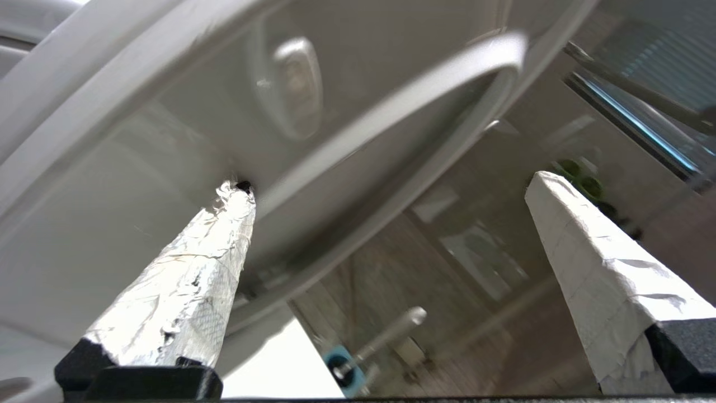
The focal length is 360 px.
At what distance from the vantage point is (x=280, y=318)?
0.518 m

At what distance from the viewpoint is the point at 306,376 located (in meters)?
0.488

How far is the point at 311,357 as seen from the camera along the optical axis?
0.513 meters

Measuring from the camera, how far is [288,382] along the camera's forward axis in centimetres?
46.7
